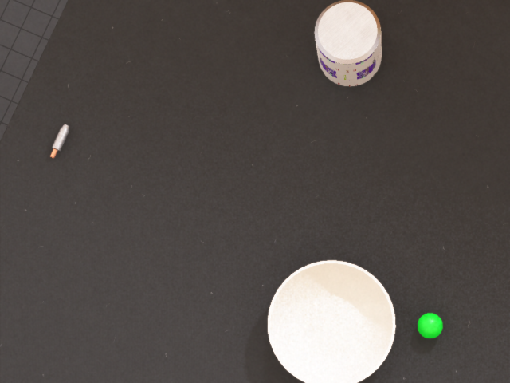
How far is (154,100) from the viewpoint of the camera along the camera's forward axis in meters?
2.042

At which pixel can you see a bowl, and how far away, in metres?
(331, 323), 1.973 metres

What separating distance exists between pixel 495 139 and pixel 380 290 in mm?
227

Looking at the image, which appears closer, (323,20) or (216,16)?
(323,20)

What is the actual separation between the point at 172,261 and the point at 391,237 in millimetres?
254

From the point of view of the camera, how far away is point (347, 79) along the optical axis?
1.990 metres

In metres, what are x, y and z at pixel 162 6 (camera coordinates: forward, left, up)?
(2.063, 0.110, 0.220)

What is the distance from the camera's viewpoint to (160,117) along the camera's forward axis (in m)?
2.038

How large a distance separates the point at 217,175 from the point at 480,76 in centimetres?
32.7

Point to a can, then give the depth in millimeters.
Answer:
[348,42], 1923 millimeters

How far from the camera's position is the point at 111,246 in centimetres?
201.4

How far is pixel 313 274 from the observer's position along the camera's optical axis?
1.963 meters

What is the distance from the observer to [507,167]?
1.994 meters

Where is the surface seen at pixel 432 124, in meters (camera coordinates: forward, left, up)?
(2.011, -0.206, 0.077)

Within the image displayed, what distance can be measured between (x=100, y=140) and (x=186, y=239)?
15.8 cm

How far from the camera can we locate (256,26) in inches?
80.68

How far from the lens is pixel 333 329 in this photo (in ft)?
6.468

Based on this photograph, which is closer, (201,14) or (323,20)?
(323,20)
